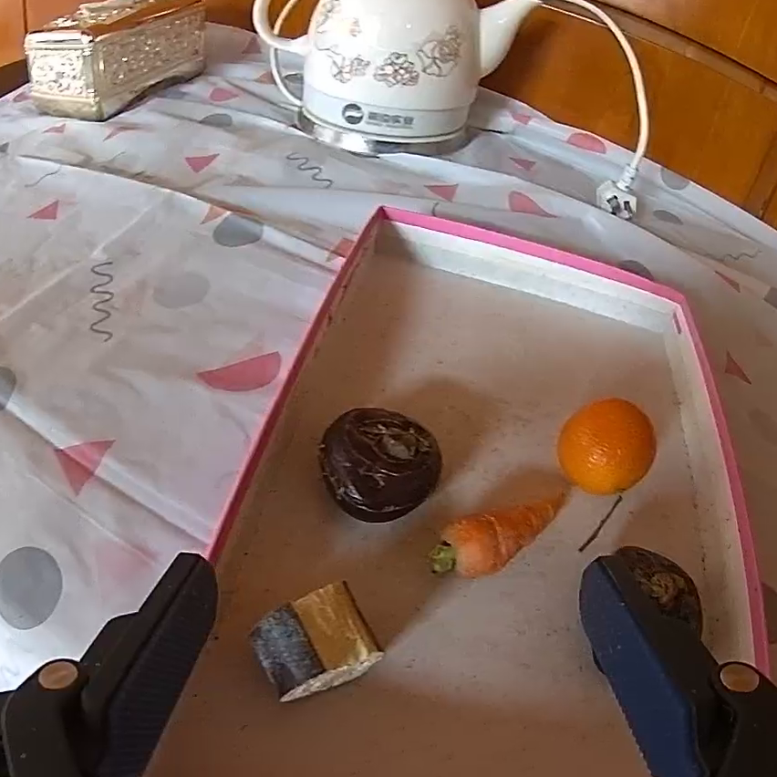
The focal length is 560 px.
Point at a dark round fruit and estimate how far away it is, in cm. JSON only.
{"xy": [378, 457], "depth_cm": 19.1}
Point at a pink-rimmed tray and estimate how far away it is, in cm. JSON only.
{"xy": [480, 770], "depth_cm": 14.6}
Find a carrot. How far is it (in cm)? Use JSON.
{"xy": [480, 543], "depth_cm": 17.9}
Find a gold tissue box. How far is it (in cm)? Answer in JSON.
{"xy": [105, 54], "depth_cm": 38.5}
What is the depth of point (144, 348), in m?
0.243
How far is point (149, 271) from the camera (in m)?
0.282
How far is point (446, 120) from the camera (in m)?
0.417
